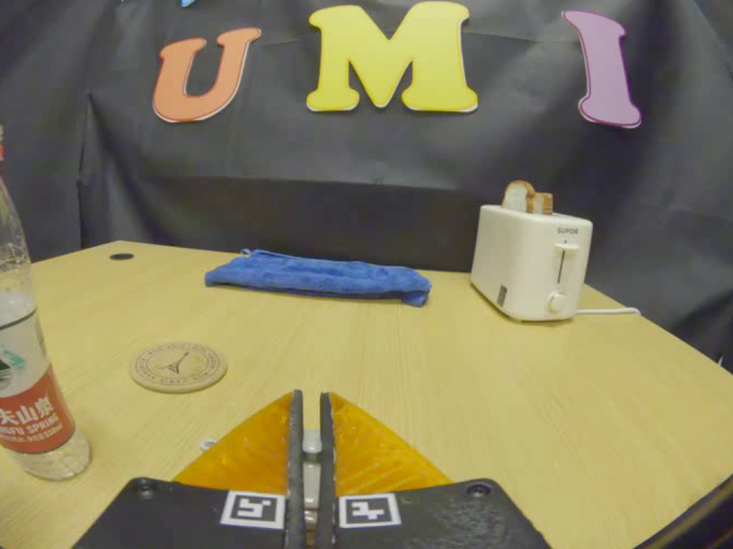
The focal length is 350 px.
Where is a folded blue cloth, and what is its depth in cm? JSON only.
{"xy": [320, 276], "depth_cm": 55.5}
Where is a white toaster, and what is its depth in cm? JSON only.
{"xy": [530, 261], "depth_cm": 40.6}
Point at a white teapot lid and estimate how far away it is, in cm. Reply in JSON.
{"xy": [311, 441], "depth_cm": 10.3}
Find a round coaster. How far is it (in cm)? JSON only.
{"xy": [179, 367], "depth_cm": 28.9}
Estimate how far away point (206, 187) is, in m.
0.775
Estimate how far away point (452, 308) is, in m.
0.491
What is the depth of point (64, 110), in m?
0.783
